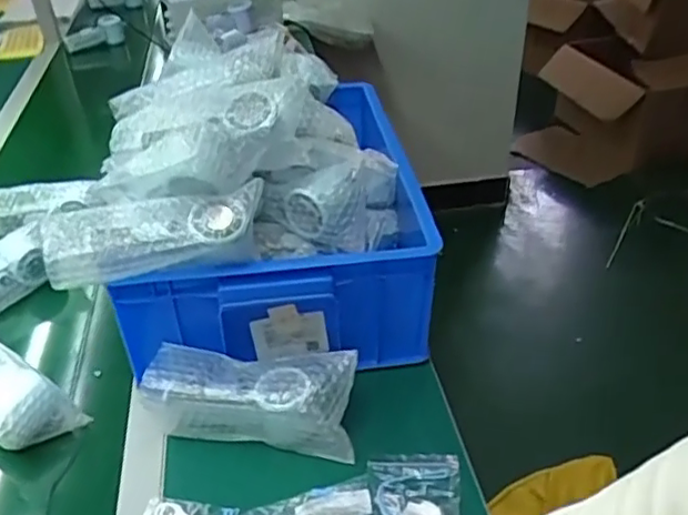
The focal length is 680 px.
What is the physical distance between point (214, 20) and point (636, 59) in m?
1.418

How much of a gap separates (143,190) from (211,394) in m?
0.219

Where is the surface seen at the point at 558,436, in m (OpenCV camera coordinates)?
(0.548, 0.457, 1.724)

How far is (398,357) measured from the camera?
772 mm

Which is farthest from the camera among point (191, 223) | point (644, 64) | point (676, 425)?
point (644, 64)

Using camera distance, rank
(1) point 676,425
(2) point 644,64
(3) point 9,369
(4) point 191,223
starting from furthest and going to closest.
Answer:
(2) point 644,64 > (1) point 676,425 > (3) point 9,369 > (4) point 191,223

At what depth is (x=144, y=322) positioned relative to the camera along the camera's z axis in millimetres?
697

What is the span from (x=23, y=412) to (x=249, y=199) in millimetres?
305

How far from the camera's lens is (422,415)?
80.4cm

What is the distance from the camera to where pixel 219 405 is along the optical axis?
0.668 meters

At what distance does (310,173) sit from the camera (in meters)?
0.736

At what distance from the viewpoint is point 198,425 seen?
0.681 m

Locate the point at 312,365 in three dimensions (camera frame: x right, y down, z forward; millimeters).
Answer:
(-32, 109, 682)

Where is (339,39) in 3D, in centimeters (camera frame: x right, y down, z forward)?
(-1.3, -56.3, 174.5)

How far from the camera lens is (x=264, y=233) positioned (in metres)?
0.737

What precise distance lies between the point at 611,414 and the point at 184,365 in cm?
141.9

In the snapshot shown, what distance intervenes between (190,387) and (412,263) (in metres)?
0.251

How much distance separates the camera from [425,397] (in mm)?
800

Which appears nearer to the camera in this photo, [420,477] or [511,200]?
[420,477]

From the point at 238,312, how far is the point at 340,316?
0.354ft

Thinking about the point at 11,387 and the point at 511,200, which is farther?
the point at 511,200

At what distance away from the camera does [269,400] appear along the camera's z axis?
0.657m

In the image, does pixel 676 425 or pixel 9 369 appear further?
pixel 676 425
